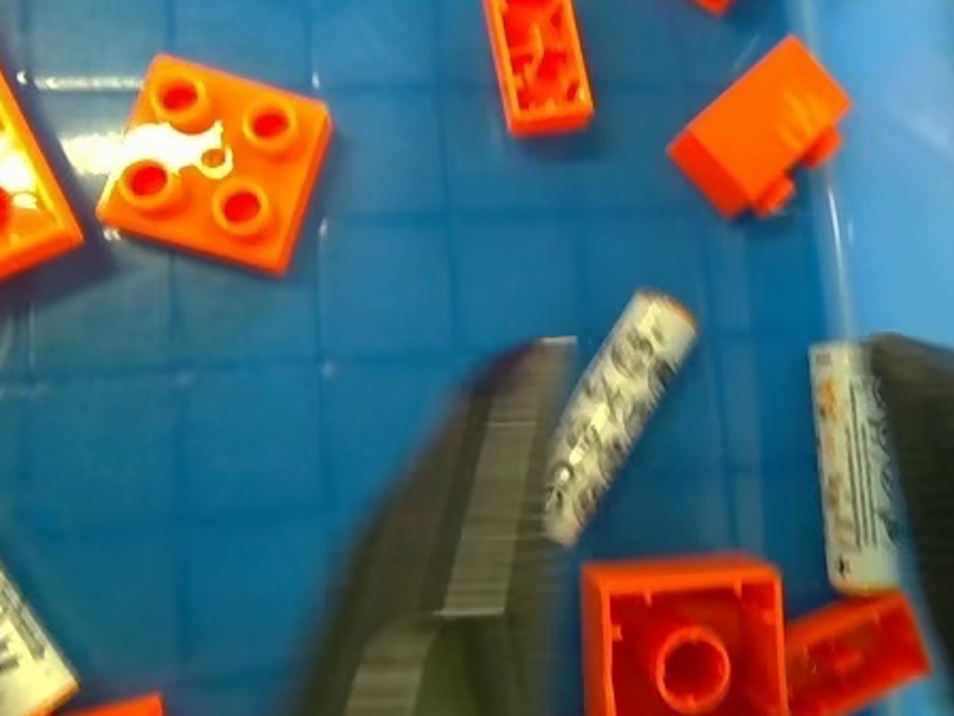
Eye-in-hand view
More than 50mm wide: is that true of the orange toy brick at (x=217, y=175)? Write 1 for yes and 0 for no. 0
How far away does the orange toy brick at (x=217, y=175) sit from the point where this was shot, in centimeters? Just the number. 14.9
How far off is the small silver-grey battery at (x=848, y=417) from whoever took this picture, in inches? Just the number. 6.6
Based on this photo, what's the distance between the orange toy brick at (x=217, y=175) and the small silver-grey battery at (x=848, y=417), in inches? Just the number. 5.1
